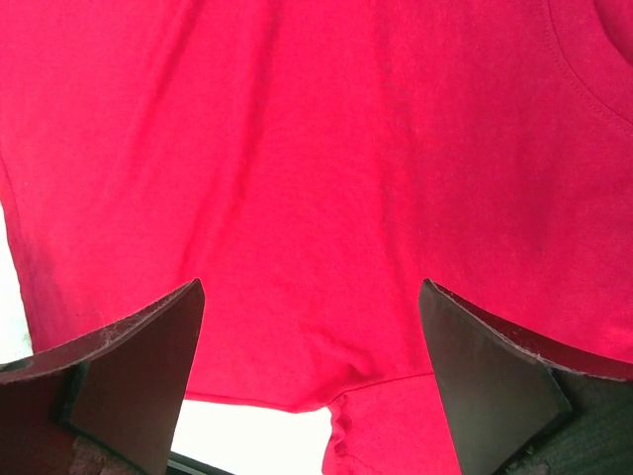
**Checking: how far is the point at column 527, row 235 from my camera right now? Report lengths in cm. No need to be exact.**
20 centimetres

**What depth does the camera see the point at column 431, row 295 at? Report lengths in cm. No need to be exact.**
14 centimetres

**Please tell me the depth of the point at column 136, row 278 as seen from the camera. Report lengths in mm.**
339 millimetres

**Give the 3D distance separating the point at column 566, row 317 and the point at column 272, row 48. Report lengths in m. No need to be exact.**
0.23 metres

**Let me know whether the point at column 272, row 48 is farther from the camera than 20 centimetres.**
yes

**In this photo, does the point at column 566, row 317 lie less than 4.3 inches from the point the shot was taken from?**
no

